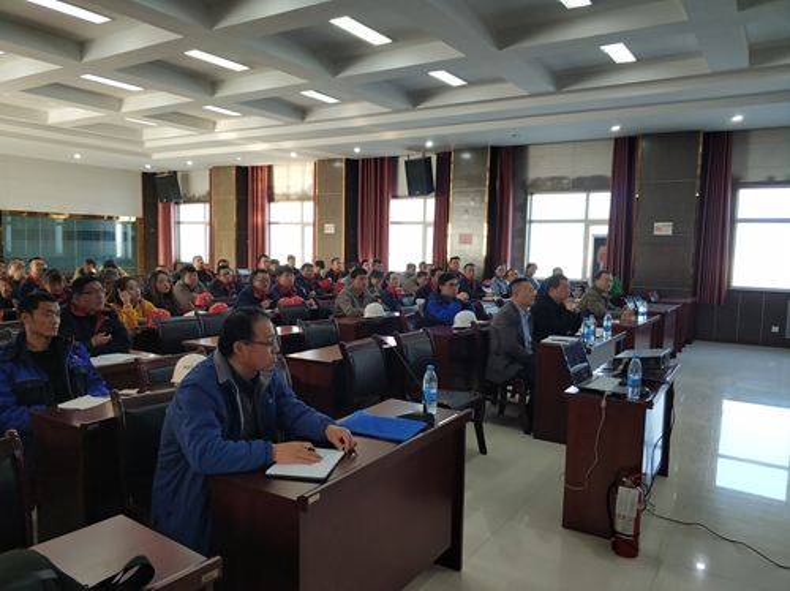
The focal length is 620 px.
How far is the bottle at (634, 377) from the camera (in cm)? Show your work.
Opposite edges: (634, 355), (634, 400)
True size ≈ 24.0 cm
Size in pixels = 400 - 355 = 45 px
Distance = focal length × true size / size in pixels = 620 × 24.0 / 45 = 330.7 cm
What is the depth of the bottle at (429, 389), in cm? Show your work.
Opposite edges: (430, 364), (430, 414)
True size ≈ 23.6 cm
Size in pixels = 414 - 364 = 50 px
Distance = focal length × true size / size in pixels = 620 × 23.6 / 50 = 292.6 cm
